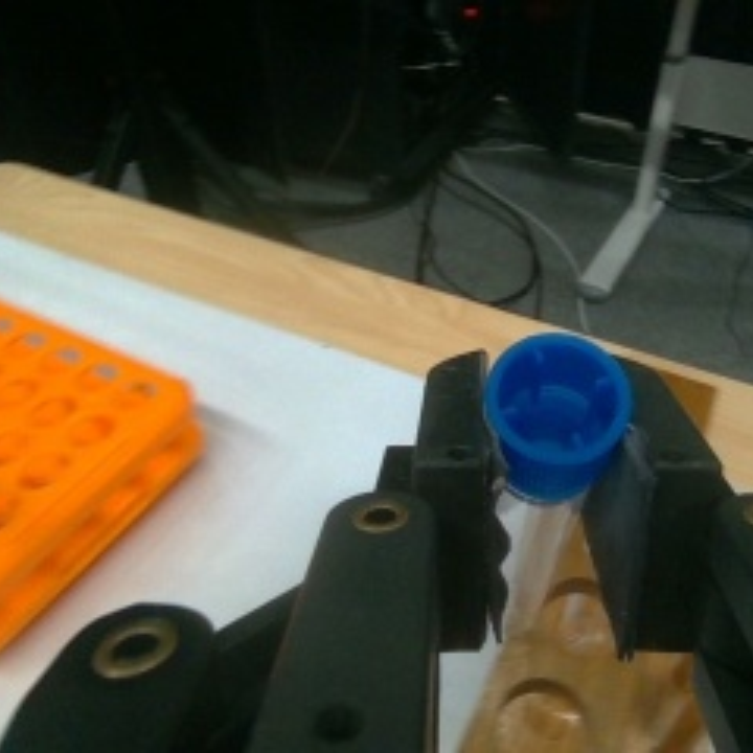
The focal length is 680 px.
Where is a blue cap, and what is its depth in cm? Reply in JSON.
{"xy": [560, 390], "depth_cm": 8.8}
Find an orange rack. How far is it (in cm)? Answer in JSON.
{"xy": [20, 434], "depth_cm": 26.7}
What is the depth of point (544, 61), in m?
1.662
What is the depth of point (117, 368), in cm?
29.5
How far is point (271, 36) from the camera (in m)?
1.361
